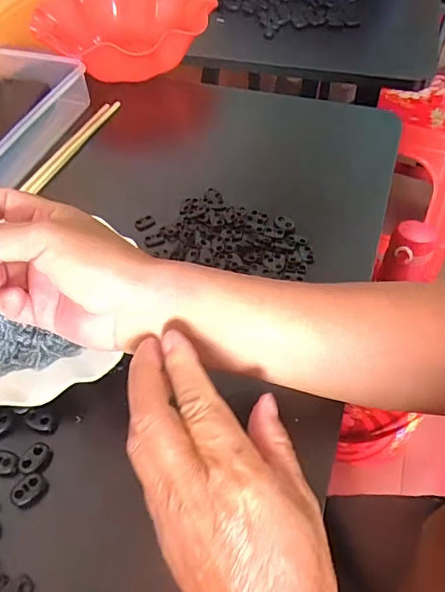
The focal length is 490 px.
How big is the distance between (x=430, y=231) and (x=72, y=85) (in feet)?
1.702

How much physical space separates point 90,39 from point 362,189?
45.2 cm

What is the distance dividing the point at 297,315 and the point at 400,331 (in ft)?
0.208

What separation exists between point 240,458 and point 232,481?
0.010 m

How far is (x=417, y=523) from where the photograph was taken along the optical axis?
19.27 inches

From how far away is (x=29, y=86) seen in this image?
0.632 m

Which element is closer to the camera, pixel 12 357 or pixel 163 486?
pixel 163 486

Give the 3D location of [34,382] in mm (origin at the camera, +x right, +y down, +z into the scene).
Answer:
(-132, 60, 344)

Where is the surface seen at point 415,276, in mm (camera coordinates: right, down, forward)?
(283, -29, 728)

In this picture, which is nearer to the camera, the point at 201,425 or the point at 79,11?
the point at 201,425

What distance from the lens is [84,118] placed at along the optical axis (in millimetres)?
619

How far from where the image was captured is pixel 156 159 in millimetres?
733

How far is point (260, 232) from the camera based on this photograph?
17.68 inches

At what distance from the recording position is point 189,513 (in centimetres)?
21.5

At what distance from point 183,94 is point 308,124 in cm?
16.7

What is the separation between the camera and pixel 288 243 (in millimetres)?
438

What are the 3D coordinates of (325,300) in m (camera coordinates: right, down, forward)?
(0.060, 0.003, 0.292)

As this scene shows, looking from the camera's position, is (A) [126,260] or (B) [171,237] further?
(B) [171,237]

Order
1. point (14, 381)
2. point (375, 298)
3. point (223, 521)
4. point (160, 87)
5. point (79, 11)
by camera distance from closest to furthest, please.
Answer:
point (223, 521), point (375, 298), point (14, 381), point (160, 87), point (79, 11)

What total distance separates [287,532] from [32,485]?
178 mm

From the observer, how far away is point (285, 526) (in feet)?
0.696

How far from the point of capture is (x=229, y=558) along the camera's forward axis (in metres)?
0.210

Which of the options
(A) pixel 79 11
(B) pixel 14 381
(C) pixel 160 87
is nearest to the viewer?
(B) pixel 14 381
